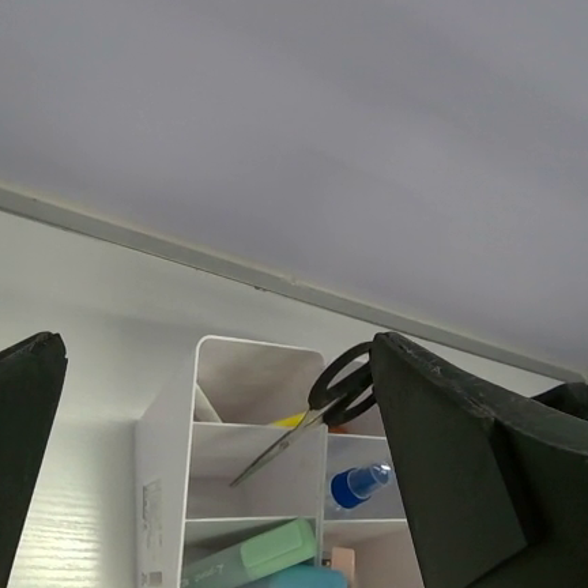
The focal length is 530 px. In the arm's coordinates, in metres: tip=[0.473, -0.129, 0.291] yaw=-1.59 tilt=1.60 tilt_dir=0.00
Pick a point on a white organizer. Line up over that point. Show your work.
White organizer: at (257, 384)
Where the gripper would land: (30, 565)
Offset right in the image ~ 0.117 m
Offset up in the image ~ 0.112 m
Image right, in the arm's axes = (cos(yaw), sin(yaw)) = (cos(-1.59), sin(-1.59)) = (-0.019, -1.000)
Image up, in the arm's axes = (-sin(yaw), cos(yaw)) = (1.000, -0.019)
Move = offset right * image right + offset up * image up = 0.117 * (-0.019, -1.000) + 0.112 * (1.000, -0.019) = (0.110, -0.119) m
Target = tip + move = (0.473, -0.129) + (0.110, -0.119) = (0.583, -0.248) m
Distance to move = sqrt(0.110**2 + (-0.119)**2) = 0.162 m
Lined up before the move (within 0.02 m)? 0.162 >= 0.02, so no
